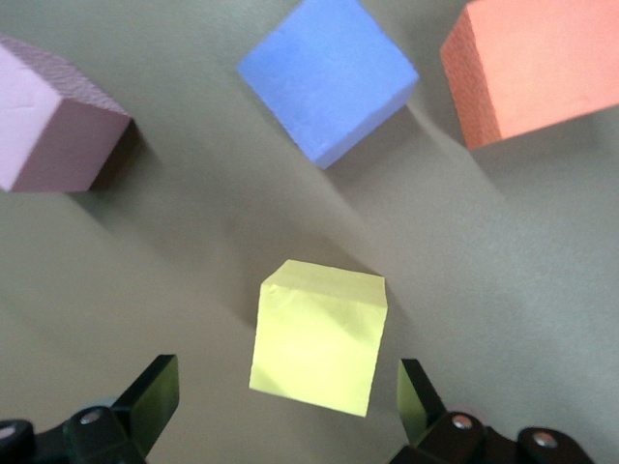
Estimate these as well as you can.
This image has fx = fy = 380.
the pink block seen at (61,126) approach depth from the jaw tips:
4.9 centimetres
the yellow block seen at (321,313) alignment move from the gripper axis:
Right 1.5 centimetres, up 2.2 centimetres
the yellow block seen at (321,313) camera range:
18.6 centimetres
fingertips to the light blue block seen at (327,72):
Right 1.7 centimetres, up 13.6 centimetres, forward 1.7 centimetres
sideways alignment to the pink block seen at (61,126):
Left 12.7 centimetres
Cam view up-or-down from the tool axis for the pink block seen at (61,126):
Up
